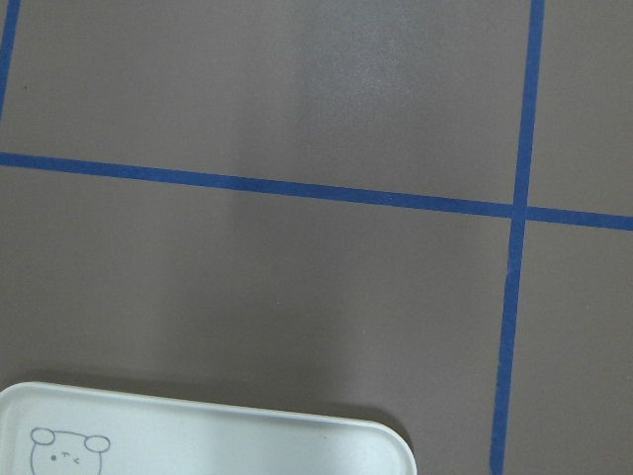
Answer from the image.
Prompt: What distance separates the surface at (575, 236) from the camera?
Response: Its depth is about 32.9 cm.

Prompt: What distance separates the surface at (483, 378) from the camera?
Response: Its depth is about 32.7 cm.

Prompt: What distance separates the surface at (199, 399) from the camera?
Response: Its depth is about 33.5 cm.

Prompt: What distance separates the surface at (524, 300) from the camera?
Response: Its depth is about 32.9 cm.

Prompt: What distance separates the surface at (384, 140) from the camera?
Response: Its depth is about 33.9 cm.

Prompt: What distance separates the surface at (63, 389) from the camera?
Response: Its depth is about 33.0 cm.

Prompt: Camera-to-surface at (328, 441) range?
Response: The surface at (328, 441) sits about 32.5 cm away.

